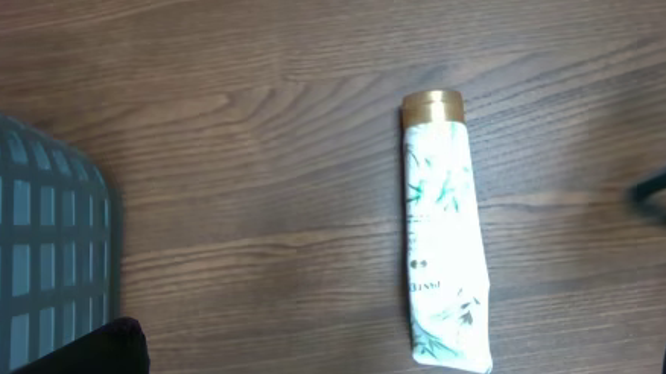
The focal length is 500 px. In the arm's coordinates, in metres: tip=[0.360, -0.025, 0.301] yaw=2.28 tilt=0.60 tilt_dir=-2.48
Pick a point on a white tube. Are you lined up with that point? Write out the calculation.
White tube: at (446, 253)
Spot straight below the gripper: (381, 268)
Offset right in the picture: about 0.046 m
Offset up in the picture: about 0.013 m
Picture right, in the arm's axes = (cos(yaw), sin(yaw)) = (cos(2.28), sin(2.28)) = (-0.651, 0.759)
Picture up, in the arm's axes = (-sin(yaw), cos(yaw)) = (-0.759, -0.651)
Move = offset right * picture right + offset up * picture up = 0.046 * (-0.651, 0.759) + 0.013 * (-0.759, -0.651) = (-0.040, 0.026) m
Goal = tip + move = (0.360, -0.025) + (-0.040, 0.026) = (0.320, 0.001) m
Length of the move = sqrt((-0.040)^2 + 0.026^2) = 0.048 m
Lined up (within 0.02 m)? 0.048 >= 0.02, so no
